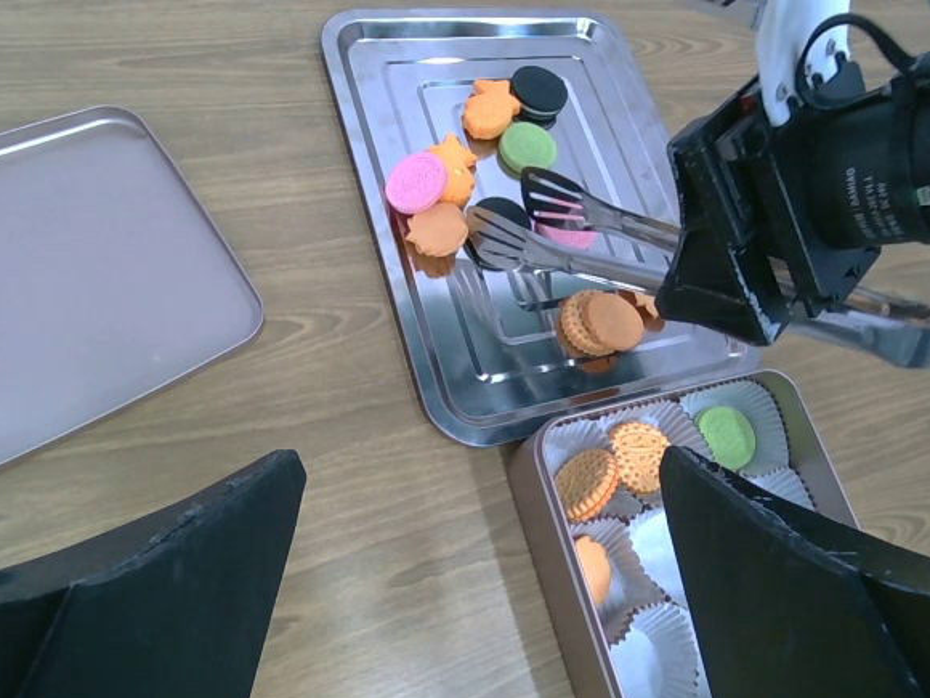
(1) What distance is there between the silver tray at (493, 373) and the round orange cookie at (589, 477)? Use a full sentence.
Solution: The distance of the silver tray at (493, 373) from the round orange cookie at (589, 477) is about 9.5 cm.
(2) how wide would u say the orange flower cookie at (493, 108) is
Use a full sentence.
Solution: To grasp the orange flower cookie at (493, 108), the gripper must open about 4.2 cm.
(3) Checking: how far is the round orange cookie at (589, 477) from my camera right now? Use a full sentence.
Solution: The camera depth at the round orange cookie at (589, 477) is 36.7 cm.
